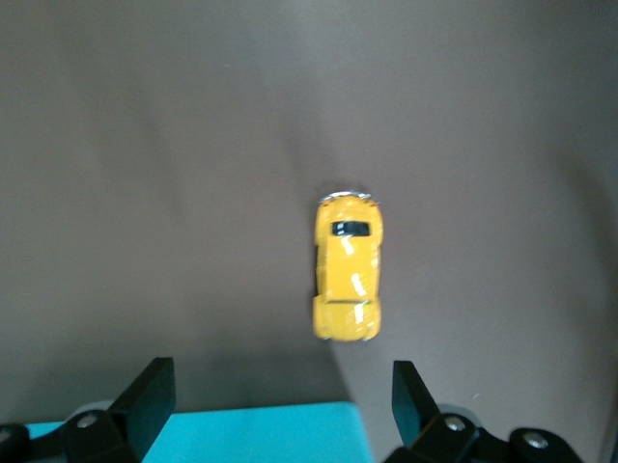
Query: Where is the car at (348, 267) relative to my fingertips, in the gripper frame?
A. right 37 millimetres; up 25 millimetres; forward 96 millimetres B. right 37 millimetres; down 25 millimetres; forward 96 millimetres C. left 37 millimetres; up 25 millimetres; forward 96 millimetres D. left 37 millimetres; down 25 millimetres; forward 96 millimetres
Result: A
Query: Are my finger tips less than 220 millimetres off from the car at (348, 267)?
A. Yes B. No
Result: A
